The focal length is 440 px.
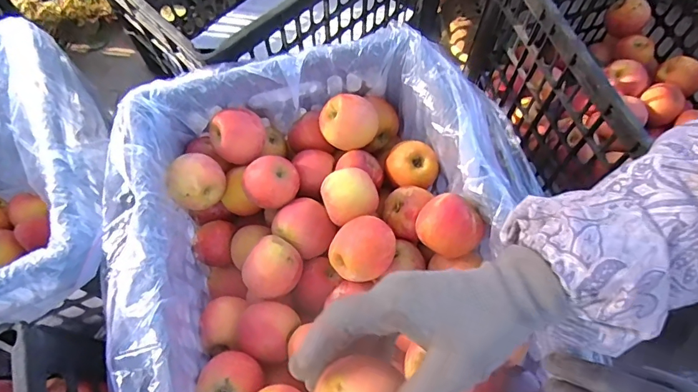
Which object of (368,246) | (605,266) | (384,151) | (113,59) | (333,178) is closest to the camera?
(605,266)

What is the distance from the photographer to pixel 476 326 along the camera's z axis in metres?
0.254

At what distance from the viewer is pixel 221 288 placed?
535 millimetres

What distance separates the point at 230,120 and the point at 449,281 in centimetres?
33.9

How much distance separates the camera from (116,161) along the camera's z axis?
45.2cm

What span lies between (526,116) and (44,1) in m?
0.984

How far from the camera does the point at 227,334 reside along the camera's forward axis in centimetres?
46.3

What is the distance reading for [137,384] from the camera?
0.371 m

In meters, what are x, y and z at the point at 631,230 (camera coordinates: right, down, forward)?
(0.162, 0.020, 0.254)

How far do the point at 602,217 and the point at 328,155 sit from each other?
33.9 centimetres

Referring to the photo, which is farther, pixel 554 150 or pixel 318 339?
pixel 554 150

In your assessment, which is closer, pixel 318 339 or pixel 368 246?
pixel 318 339

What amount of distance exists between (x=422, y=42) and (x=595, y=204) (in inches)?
12.28

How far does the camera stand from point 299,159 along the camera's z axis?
529 millimetres

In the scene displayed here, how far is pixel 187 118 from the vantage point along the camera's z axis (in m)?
0.532

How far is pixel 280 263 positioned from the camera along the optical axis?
452mm

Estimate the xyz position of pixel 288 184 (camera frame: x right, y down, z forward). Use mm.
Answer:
(-67, -13, 496)

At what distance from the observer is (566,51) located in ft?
1.798

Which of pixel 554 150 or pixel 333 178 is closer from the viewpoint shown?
pixel 333 178

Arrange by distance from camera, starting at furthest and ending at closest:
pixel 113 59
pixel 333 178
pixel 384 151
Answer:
pixel 113 59, pixel 384 151, pixel 333 178

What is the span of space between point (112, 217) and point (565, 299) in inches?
15.76

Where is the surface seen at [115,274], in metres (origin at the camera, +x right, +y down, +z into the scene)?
(-0.219, 0.073, 0.416)

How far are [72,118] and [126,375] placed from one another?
13.27 inches
